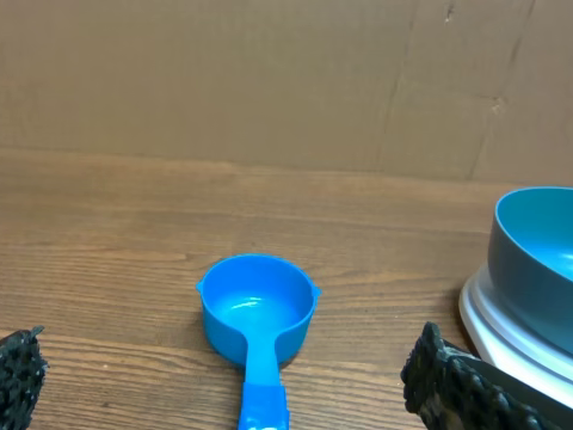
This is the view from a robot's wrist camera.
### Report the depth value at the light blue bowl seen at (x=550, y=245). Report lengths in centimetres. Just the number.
33.9

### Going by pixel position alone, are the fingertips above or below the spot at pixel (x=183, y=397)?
above

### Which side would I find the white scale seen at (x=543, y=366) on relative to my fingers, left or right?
right

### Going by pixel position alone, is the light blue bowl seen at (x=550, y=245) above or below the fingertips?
above

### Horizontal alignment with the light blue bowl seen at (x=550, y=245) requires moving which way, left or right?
right

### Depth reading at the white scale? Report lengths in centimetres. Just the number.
26.2

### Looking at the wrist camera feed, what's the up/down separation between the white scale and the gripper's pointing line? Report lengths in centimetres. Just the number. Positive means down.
+13.6

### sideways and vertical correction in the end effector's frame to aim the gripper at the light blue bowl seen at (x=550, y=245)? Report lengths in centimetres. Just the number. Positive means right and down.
(+28.1, +10.1)

